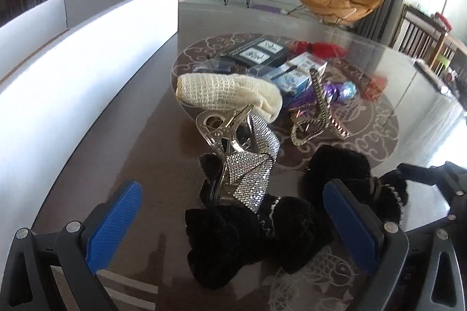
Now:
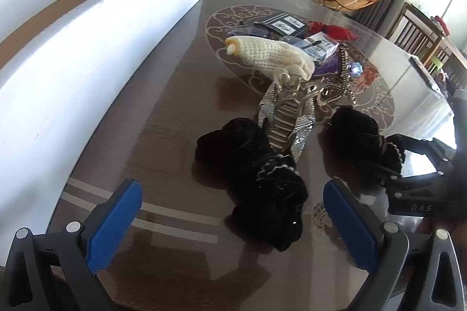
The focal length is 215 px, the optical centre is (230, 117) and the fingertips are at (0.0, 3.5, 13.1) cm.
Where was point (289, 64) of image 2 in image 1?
[244, 105]
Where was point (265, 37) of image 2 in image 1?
[227, 71]
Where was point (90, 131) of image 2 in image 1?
[50, 182]
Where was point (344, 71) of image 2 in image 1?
[321, 105]
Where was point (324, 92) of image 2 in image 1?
[302, 128]
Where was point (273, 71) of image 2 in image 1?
[225, 114]
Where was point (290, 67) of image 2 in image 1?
[246, 108]
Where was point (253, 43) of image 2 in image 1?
[198, 84]
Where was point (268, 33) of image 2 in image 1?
[233, 65]
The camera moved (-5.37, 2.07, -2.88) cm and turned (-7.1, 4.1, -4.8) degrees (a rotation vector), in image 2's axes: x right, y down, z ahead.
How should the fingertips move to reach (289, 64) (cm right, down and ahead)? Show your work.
Same point in image 1: (244, 105)
Lens distortion: small
Without the rotation = (244, 105) rotated by (7.1, -4.1, 4.8) degrees = (231, 79)
Shift in x = 231 − 289 = -58 px
Pixels from centre = 231 − 230 = 1 px
Depth = (focal length × move right − pixels from centre × move ahead) ÷ shift = (215 × (-5.37) − 1 × (-2.88)) ÷ (-58) = (-1154.55 − (-2.88)) ÷ (-58) = -1151.67 ÷ (-58) = 19.9 cm
Right of the camera ≈ 5.6 cm
Down from the camera ≈ -5.1 cm
From the fingertips = (right, down, depth) − fingertips = (5.6, -5.1, 19.9) − (0.0, 3.5, 13.1) = (5.6, -8.6, 6.8) cm
Between the fingers? no
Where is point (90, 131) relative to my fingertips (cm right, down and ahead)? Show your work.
Same point in image 1: (50, 182)
Lens distortion: too large to triangulate
Estimated depth ≈ 14.0 cm
Right of the camera ≈ -10.9 cm
Down from the camera ≈ 1.0 cm
From the fingertips = (right, down, depth) − fingertips = (-10.9, 1.0, 14.0) − (0.0, 3.5, 13.1) = (-10.9, -2.5, 0.9) cm
Between the fingers? no
